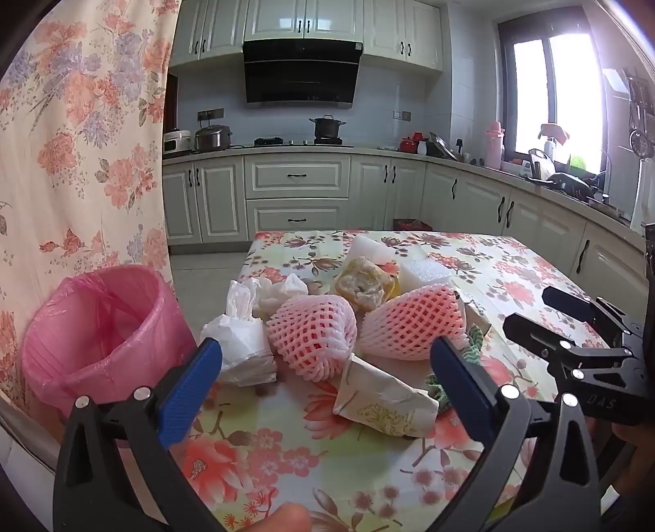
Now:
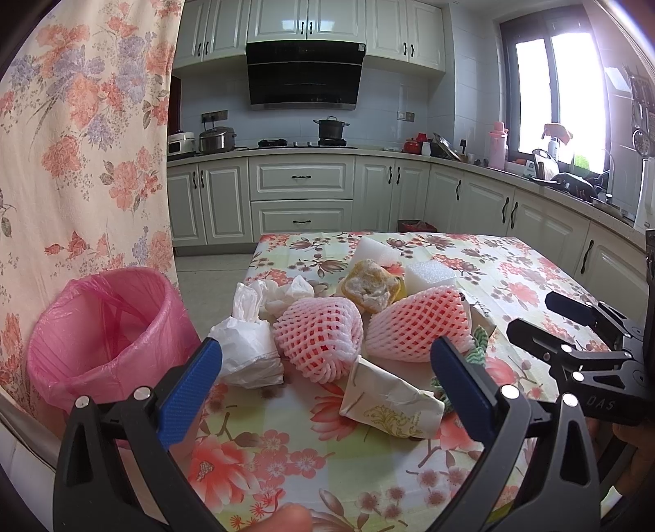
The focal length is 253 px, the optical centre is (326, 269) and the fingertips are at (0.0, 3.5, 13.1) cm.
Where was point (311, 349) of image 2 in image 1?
[304, 347]
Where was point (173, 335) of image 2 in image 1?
[166, 332]
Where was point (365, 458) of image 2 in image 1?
[359, 457]
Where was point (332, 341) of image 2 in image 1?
[325, 338]
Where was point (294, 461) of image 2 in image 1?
[287, 460]
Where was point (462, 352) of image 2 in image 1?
[458, 351]
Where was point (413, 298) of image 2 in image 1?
[407, 296]
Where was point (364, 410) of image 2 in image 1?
[357, 408]
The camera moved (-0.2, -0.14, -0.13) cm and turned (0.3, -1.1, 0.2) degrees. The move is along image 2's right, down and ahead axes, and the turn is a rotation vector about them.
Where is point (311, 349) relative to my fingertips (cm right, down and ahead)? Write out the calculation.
Match in image 1: (304, 347)
Lens distortion: small
Without the rotation = (304, 347) rotated by (-0.3, 1.1, -0.2) degrees = (309, 348)
Parallax in x = 309 − 311 = -2 px, too small to triangulate
Estimated depth ≈ 21.8 cm
Right of the camera ≈ -1.3 cm
Down from the camera ≈ 7.1 cm
Offset = (right, down, depth) − fingertips = (-1.3, 7.1, 21.8) − (0.0, 3.5, 13.1) = (-1.3, 3.6, 8.7) cm
Would closing now pinch that exact spot? no
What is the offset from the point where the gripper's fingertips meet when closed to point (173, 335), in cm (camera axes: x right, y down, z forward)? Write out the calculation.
Match in image 1: (166, 332)
Lens distortion: too large to triangulate
Estimated depth ≈ 23.7 cm
Right of the camera ≈ -16.9 cm
Down from the camera ≈ 7.3 cm
Offset = (right, down, depth) − fingertips = (-16.9, 7.3, 23.7) − (0.0, 3.5, 13.1) = (-16.9, 3.8, 10.6) cm
Would closing now pinch that exact spot? no
